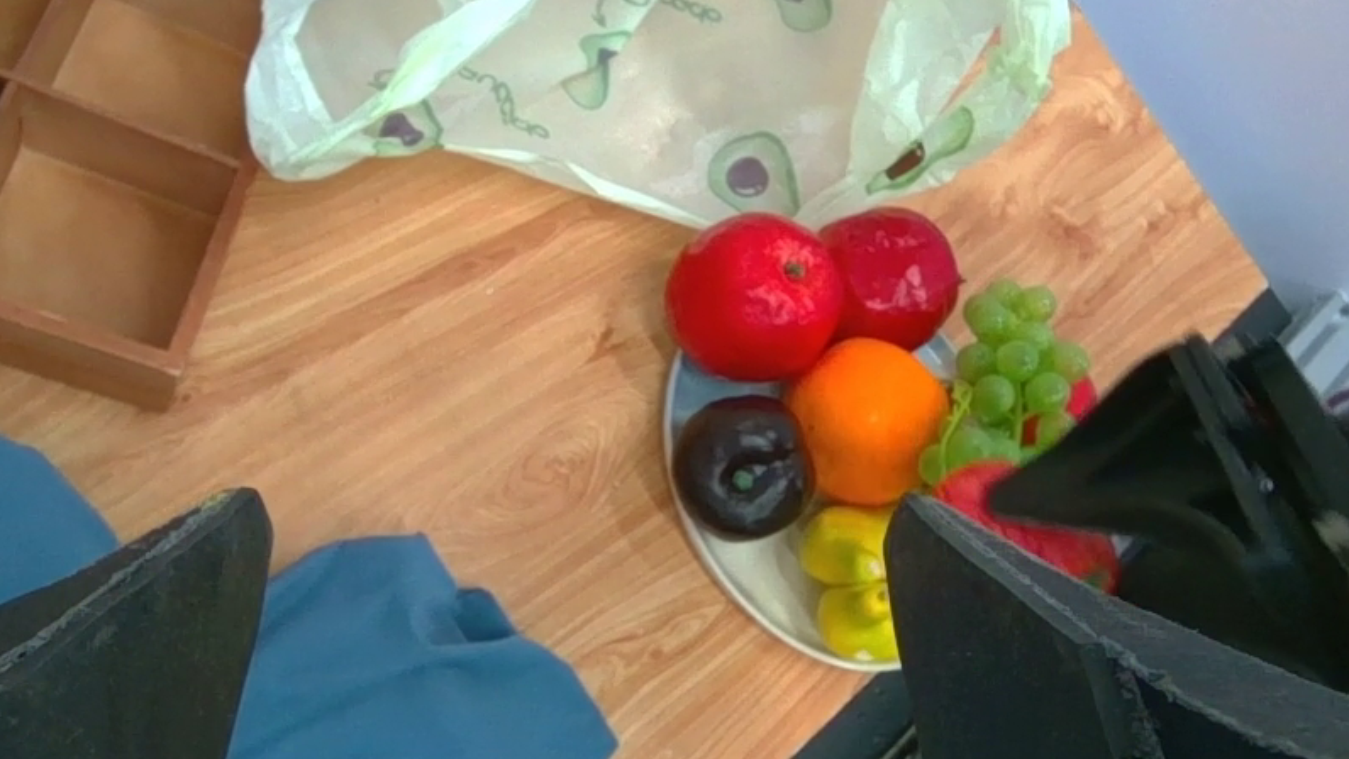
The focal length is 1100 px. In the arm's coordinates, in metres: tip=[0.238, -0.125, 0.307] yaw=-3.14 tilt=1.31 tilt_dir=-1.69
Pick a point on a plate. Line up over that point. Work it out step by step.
Plate: at (754, 581)
Spot straight below the gripper: (256, 728)
Error right in the image ~ 0.213 m
Error up in the image ~ 0.075 m
Image right, in the arm's axes = (cos(yaw), sin(yaw)) = (cos(-3.14), sin(-3.14)) = (-1.000, -0.002)
Image up, in the arm's axes = (-sin(yaw), cos(yaw)) = (0.002, -1.000)
Move = error right * image right + error up * image up = 0.213 * (-1.000, -0.002) + 0.075 * (0.002, -1.000) = (-0.213, -0.075) m
Goal = tip + move = (0.238, -0.125) + (-0.213, -0.075) = (0.025, -0.200) m
Length of the move = sqrt((-0.213)**2 + (-0.075)**2) = 0.226 m
Lined up before moving (within 0.02 m)? 0.226 >= 0.02, so no
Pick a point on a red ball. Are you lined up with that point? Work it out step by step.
Red ball: at (753, 297)
Spot straight below the gripper: (256, 728)
Error right in the image ~ 0.177 m
Error up in the image ~ 0.182 m
Image right, in the arm's axes = (cos(yaw), sin(yaw)) = (cos(-3.14), sin(-3.14)) = (-1.000, -0.002)
Image up, in the arm's axes = (-sin(yaw), cos(yaw)) = (0.002, -1.000)
Move = error right * image right + error up * image up = 0.177 * (-1.000, -0.002) + 0.182 * (0.002, -1.000) = (-0.177, -0.182) m
Goal = tip + move = (0.238, -0.125) + (-0.177, -0.182) = (0.061, -0.307) m
Length of the move = sqrt((-0.177)**2 + (-0.182)**2) = 0.254 m
Lined up (within 0.02 m)? 0.254 >= 0.02, so no
